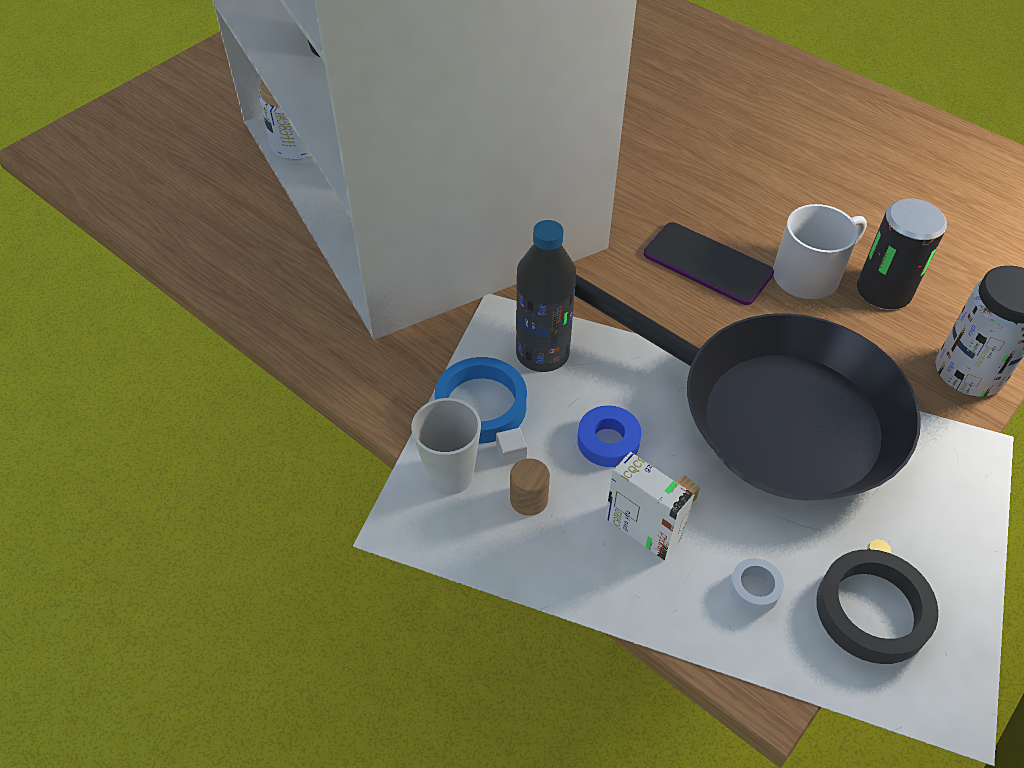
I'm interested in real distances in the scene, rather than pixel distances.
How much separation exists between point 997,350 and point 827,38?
2.170 m

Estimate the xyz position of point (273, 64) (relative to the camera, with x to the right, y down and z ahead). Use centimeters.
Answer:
(-27.8, -37.3, 112.6)

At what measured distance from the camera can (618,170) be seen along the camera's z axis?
1.300 m

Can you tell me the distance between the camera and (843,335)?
1069 millimetres

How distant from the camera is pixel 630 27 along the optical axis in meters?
0.966

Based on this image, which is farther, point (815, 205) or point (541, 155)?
point (815, 205)

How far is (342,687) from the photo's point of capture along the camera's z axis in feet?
5.470

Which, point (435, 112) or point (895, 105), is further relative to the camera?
point (895, 105)

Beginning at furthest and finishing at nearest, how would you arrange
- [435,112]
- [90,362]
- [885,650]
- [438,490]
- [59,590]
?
[90,362] → [59,590] → [438,490] → [435,112] → [885,650]

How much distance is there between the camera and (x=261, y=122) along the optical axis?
134.7cm

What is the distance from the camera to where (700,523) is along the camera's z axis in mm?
967

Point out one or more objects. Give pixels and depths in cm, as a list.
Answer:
- phone (709, 263): 118.2 cm

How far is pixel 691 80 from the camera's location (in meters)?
1.425

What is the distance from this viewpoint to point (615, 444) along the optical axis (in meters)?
1.002

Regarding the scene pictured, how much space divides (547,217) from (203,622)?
1066 mm

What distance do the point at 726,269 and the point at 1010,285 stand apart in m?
0.315

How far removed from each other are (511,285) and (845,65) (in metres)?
2.057

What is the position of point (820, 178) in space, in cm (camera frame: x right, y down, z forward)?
(41.3, -27.5, 129.2)
